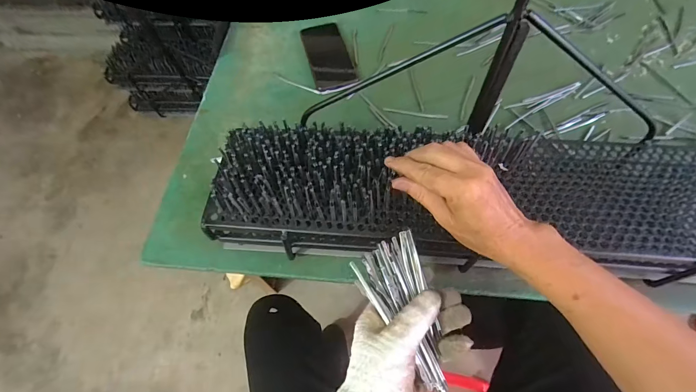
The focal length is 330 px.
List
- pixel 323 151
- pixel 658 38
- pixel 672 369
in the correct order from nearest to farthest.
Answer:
pixel 672 369
pixel 323 151
pixel 658 38

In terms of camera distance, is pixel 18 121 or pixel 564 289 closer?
pixel 564 289

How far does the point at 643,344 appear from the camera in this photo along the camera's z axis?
0.246 m

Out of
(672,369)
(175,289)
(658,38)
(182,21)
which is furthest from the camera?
(182,21)

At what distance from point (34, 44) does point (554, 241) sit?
2287 mm

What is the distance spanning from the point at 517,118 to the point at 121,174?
4.286ft

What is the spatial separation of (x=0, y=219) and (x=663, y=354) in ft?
5.834

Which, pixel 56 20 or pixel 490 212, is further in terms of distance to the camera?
pixel 56 20

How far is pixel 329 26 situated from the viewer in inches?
25.47

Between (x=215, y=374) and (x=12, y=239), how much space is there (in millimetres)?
908

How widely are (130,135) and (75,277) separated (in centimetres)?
58.1

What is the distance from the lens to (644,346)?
0.246 meters

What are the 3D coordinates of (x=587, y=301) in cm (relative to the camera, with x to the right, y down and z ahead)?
(18.8, 8.3, 26.2)

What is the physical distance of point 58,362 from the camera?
955 mm

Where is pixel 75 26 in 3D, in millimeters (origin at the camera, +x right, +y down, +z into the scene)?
(-1272, -793, 1560)

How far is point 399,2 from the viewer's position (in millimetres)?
695

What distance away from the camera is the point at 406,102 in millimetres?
556

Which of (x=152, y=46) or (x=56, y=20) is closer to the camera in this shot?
(x=152, y=46)

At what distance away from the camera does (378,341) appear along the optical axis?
0.914ft

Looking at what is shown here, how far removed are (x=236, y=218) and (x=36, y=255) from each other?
1174 mm

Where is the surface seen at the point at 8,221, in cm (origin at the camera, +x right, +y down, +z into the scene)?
(-122.6, 9.2, 120.5)

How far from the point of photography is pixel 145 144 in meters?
1.329

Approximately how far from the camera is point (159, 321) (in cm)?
98.9
